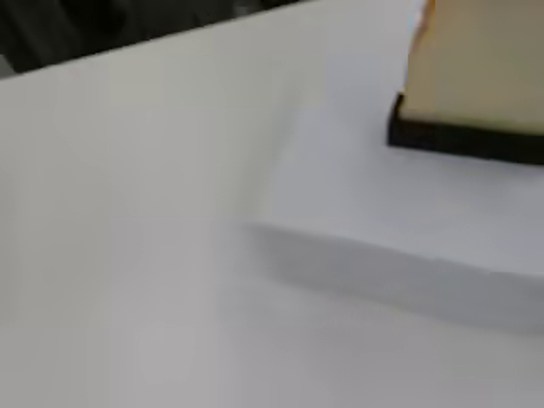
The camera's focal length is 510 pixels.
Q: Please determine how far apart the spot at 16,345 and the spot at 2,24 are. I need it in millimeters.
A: about 1128 millimeters
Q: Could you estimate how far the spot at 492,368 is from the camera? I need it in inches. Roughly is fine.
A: about 16 inches
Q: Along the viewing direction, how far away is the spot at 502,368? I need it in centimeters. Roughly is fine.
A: about 41 centimeters
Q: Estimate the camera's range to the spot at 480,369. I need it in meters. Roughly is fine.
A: about 0.41 meters
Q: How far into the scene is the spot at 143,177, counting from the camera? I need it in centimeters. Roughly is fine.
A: about 58 centimeters
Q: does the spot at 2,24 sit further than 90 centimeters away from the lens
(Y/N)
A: Y
